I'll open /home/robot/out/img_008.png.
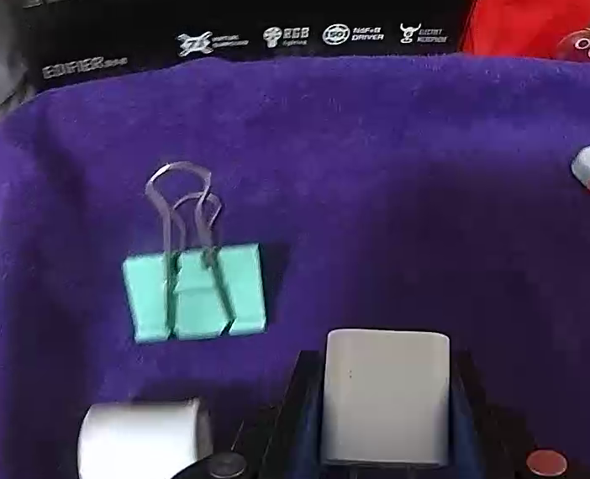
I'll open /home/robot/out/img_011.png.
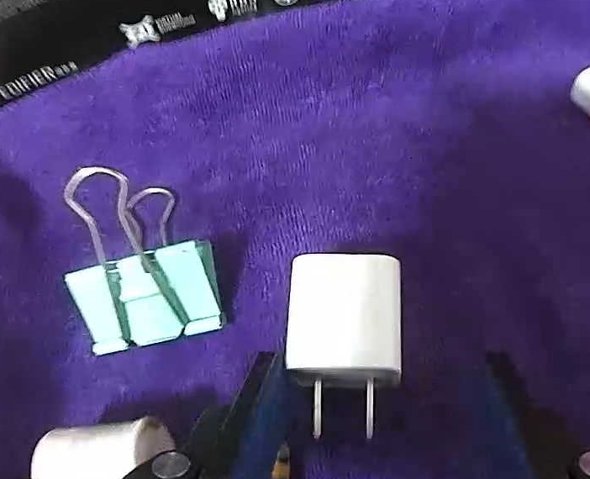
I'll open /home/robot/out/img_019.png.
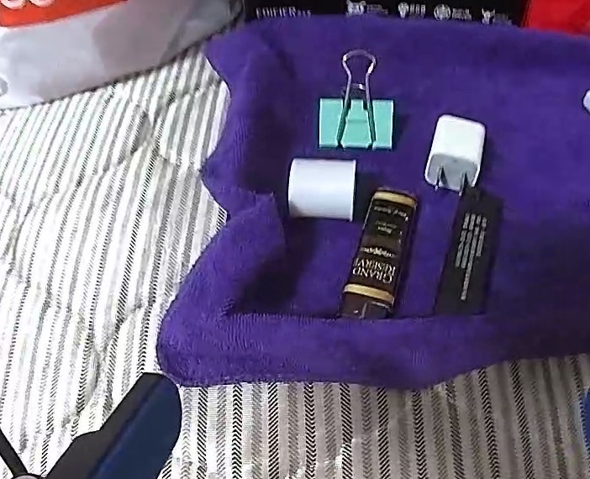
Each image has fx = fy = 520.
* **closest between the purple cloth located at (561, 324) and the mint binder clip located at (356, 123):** The purple cloth.
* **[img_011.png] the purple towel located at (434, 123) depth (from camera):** 0.17 m.
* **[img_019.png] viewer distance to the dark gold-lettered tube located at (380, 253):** 0.24 m.
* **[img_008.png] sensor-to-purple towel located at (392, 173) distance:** 0.19 m.
